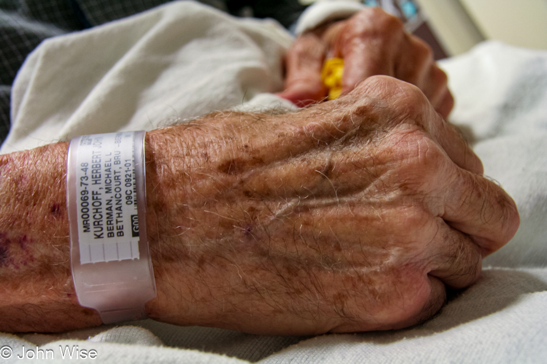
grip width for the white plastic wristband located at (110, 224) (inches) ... 1.0
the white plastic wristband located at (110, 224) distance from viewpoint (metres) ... 0.149
